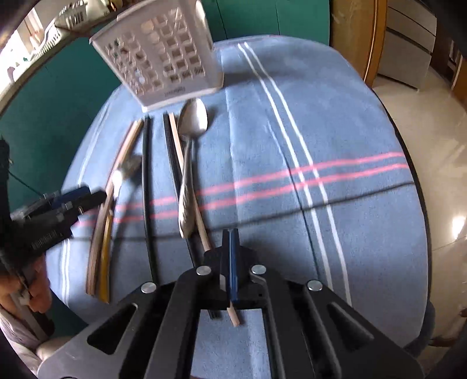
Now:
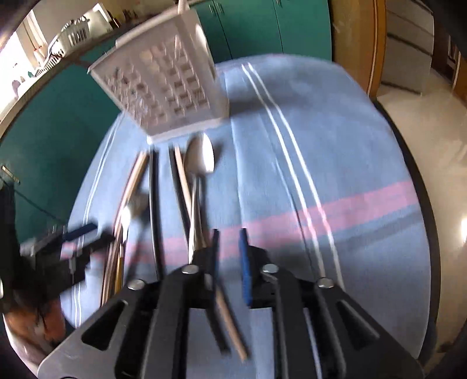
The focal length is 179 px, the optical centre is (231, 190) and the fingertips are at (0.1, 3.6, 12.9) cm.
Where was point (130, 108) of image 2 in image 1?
[127, 78]
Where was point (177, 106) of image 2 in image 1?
[173, 74]
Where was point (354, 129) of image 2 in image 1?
[347, 101]
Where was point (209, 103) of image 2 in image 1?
[205, 72]
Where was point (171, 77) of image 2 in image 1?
[170, 47]
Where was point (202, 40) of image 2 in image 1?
[202, 16]
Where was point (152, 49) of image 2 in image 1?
[154, 20]
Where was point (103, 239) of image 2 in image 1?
[95, 195]
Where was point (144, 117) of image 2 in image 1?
[140, 87]
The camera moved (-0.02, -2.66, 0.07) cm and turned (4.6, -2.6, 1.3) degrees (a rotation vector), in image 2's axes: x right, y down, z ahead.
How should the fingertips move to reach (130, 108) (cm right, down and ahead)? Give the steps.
In image 1: (127, 78)
Lens distortion: too large to triangulate
Depth by eye ≈ 19.9 cm
Right of the camera ≈ -14.0 cm
Down from the camera ≈ -11.3 cm
From the fingertips = (right, down, depth) − fingertips = (-14.0, -11.3, 19.9) − (0.1, 3.6, 12.9) = (-14.1, -14.9, 7.0) cm
Between the fingers? no
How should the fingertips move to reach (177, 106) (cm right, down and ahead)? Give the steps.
In image 1: (173, 74)
Lens distortion: too large to triangulate
Depth by eye ≈ 20.6 cm
Right of the camera ≈ -7.0 cm
Down from the camera ≈ -10.8 cm
From the fingertips = (right, down, depth) − fingertips = (-7.0, -10.8, 20.6) − (0.1, 3.6, 12.9) = (-7.1, -14.4, 7.7) cm
Between the fingers? no
